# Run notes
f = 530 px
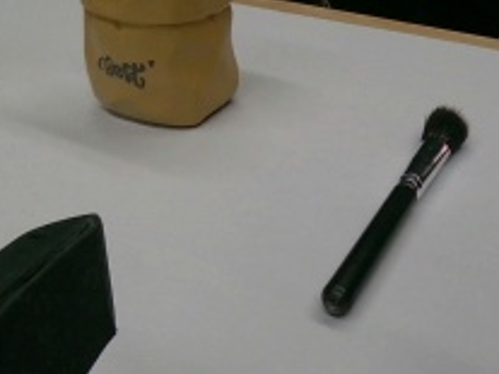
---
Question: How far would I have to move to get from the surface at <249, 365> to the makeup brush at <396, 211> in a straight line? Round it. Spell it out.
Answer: nine centimetres

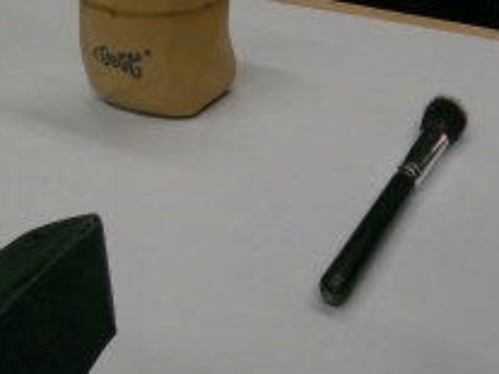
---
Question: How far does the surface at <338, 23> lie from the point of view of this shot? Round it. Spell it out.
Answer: forty-three centimetres

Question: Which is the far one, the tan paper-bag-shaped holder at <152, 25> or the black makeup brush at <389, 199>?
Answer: the tan paper-bag-shaped holder

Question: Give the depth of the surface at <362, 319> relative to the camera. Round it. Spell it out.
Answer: seventeen centimetres

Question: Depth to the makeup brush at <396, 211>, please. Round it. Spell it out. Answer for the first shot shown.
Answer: twenty-one centimetres

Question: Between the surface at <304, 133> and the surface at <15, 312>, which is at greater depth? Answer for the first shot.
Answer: the surface at <304, 133>

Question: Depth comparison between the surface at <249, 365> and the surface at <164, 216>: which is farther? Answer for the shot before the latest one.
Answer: the surface at <164, 216>

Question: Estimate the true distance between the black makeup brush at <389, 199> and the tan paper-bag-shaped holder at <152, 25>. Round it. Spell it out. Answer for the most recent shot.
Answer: fifteen centimetres

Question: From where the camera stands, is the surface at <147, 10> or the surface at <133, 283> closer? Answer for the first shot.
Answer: the surface at <133, 283>

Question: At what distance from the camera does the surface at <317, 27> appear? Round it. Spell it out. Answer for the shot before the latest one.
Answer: forty-five centimetres

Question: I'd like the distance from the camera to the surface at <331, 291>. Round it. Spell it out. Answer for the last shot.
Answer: seventeen centimetres

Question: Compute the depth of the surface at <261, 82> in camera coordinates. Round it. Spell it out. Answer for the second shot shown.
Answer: thirty-four centimetres

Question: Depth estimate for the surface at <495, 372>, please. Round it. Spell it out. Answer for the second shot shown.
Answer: fifteen centimetres

